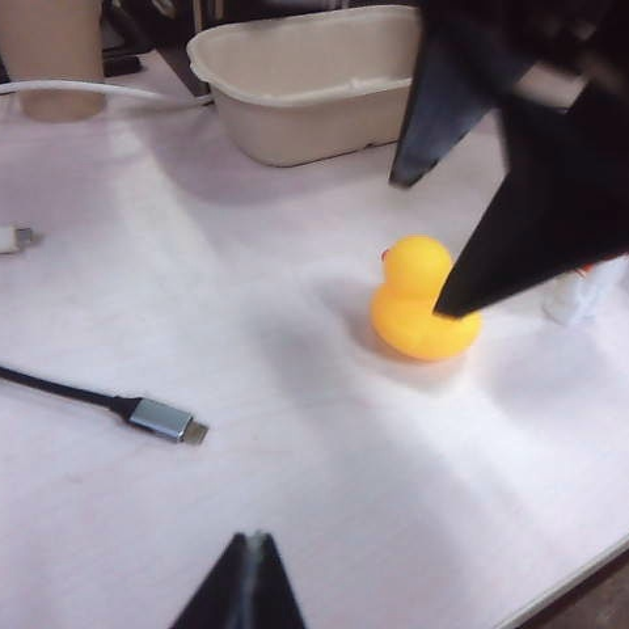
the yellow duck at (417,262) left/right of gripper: right
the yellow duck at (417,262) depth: 24 centimeters
